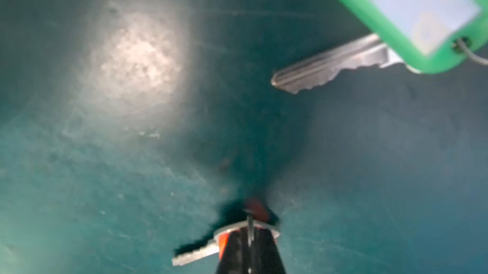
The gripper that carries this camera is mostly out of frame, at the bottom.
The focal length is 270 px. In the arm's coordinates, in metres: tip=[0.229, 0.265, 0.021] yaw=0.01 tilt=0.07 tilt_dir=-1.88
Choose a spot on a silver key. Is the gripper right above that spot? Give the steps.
Silver key: pixel (363, 53)
Where the gripper would land: (252, 232)
Gap right in the picture ≈ 0.027 m
Gap up in the picture ≈ 0.066 m
Picture right, in the arm's axes = (cos(yaw), sin(yaw)) = (cos(0.01), sin(0.01)) = (1.000, 0.010)
Picture up, in the arm's axes = (-sin(yaw), cos(yaw)) = (-0.010, 1.000)
Move = gap right · picture right + gap up · picture up = 0.027 · (1.000, 0.010) + 0.066 · (-0.010, 1.000) = (0.026, 0.066) m
Target = tip + move = (0.229, 0.265) + (0.026, 0.066) = (0.255, 0.331) m
Distance to move = √(0.026² + 0.066²) = 0.071 m
Lined up (within 0.02 m)? 0.071 ≥ 0.02, so no
